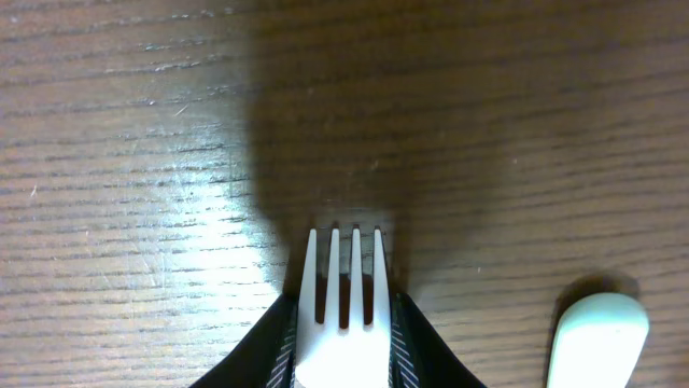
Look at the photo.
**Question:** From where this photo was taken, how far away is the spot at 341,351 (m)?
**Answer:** approximately 0.094 m

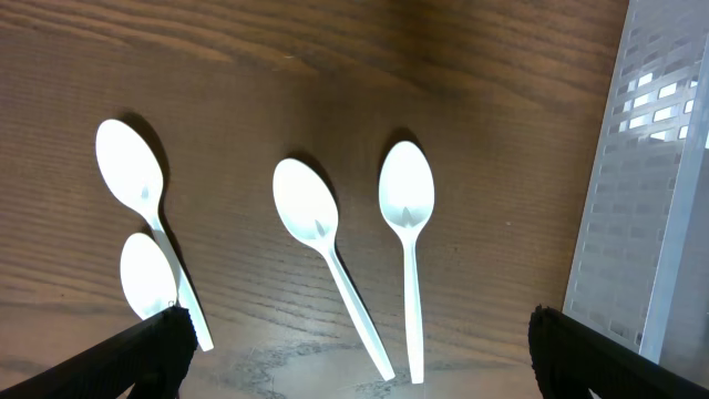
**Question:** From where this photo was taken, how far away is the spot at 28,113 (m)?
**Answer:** approximately 0.248 m

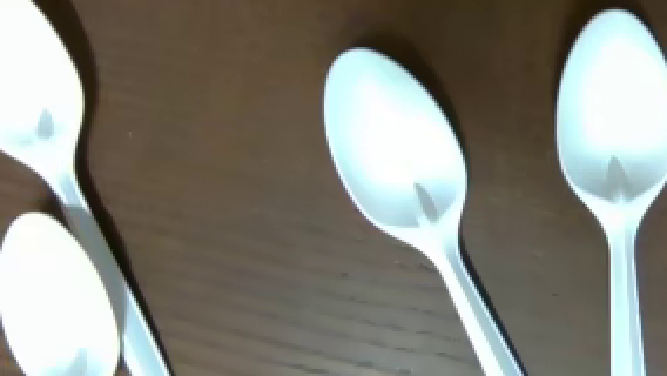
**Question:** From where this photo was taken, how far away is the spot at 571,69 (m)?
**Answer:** approximately 0.221 m

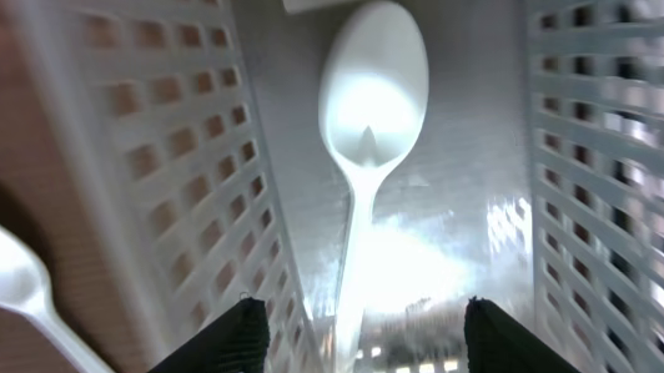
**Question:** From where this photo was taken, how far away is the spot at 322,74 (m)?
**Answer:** approximately 0.151 m

